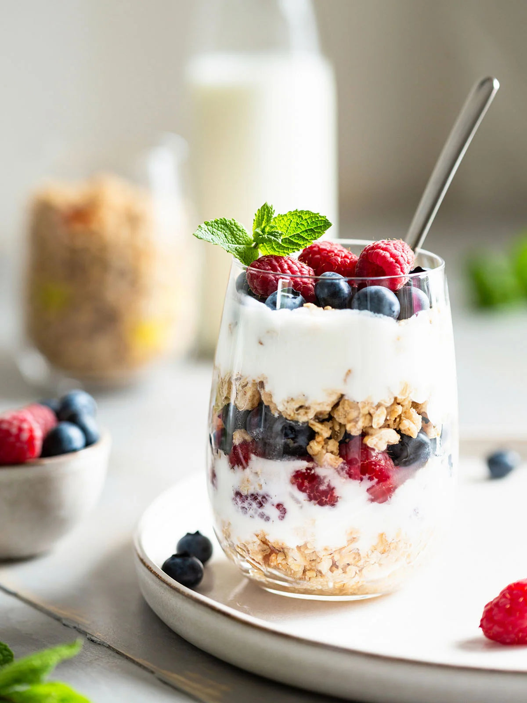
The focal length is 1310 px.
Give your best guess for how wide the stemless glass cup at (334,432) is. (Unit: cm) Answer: 7.3 cm
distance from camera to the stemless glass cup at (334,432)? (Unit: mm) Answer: 379 mm
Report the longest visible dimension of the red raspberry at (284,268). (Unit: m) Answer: 0.020 m
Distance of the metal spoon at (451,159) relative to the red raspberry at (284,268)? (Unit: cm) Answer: 7.5 cm
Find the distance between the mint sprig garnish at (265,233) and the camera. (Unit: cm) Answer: 40.4 cm
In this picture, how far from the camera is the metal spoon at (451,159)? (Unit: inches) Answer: 16.7 in
